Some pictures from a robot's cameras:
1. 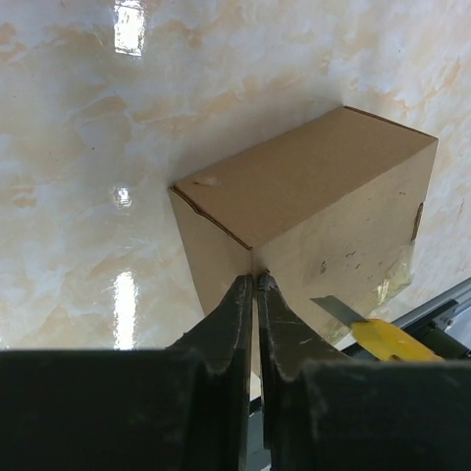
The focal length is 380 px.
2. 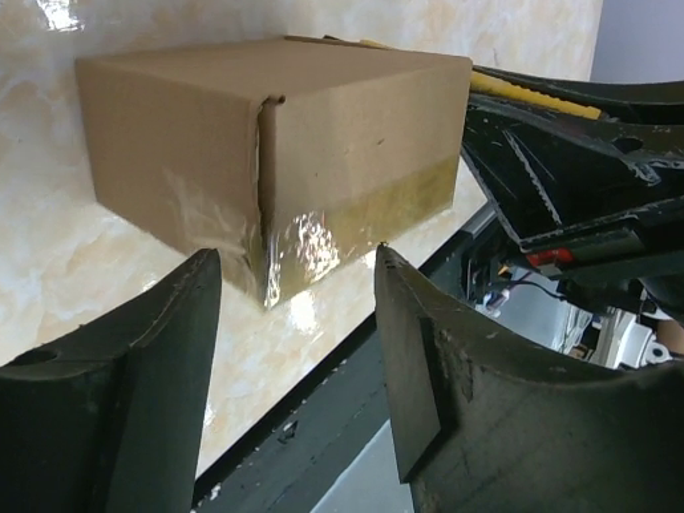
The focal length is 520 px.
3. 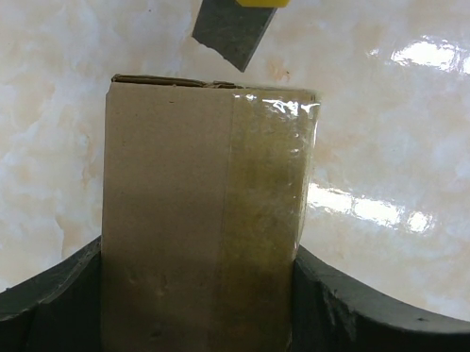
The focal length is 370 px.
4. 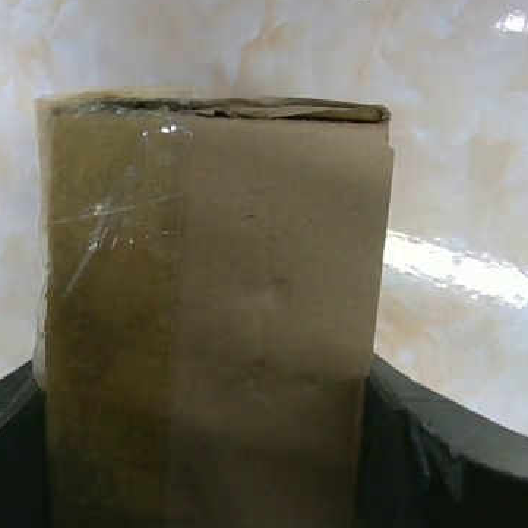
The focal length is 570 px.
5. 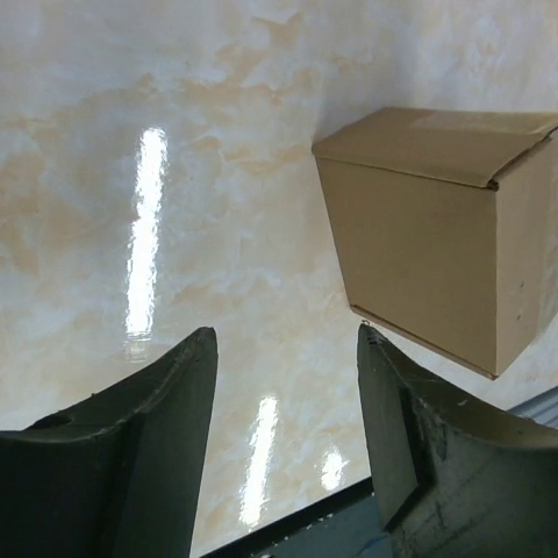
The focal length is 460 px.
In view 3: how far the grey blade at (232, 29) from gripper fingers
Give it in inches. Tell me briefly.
About 3.3 inches from the grey blade at (232, 29).
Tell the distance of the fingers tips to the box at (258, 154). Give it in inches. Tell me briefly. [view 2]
1.4 inches away.
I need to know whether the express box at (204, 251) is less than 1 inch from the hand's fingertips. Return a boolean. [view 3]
false
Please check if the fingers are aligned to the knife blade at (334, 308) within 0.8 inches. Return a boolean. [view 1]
false
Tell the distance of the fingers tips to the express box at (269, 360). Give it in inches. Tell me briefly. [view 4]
1.8 inches.
